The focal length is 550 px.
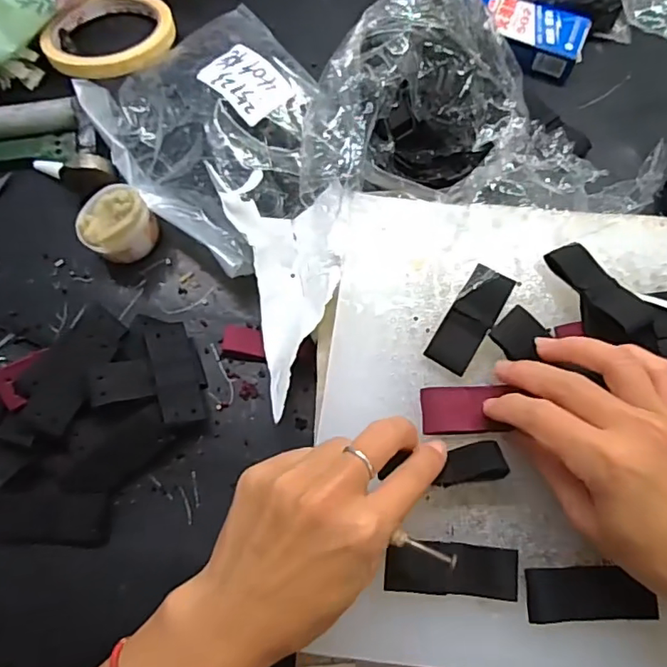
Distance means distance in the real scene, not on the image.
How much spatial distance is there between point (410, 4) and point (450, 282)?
0.180 meters

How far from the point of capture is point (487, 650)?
12.38 inches

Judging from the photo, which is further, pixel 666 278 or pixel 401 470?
pixel 666 278

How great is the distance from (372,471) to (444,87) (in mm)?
247

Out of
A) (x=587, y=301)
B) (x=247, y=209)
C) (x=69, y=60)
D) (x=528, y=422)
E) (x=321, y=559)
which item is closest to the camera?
(x=321, y=559)

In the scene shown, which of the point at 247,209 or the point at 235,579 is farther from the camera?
the point at 247,209

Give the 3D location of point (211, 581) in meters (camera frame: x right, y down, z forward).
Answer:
(-0.052, 0.106, 0.236)

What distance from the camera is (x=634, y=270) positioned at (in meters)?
0.324

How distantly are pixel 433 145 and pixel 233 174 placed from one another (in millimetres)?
134

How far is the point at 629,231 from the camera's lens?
33.7cm

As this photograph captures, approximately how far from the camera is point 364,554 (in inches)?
8.82

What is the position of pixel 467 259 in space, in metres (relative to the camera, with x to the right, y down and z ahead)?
(0.081, -0.044, 0.330)

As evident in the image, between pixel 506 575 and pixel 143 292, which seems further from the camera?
pixel 143 292

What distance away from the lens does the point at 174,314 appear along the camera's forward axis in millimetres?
376

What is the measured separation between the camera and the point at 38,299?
0.384 m

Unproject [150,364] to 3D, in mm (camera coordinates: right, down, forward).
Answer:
(-113, 20, 349)

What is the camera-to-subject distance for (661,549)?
219mm

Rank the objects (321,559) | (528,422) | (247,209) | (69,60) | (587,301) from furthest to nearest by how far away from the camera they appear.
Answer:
(69,60), (247,209), (587,301), (528,422), (321,559)

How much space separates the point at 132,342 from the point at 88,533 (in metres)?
0.116

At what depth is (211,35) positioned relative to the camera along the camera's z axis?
0.417 metres

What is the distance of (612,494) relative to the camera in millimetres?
224

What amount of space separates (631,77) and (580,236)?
18.7 cm

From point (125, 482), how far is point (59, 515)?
3.8 cm
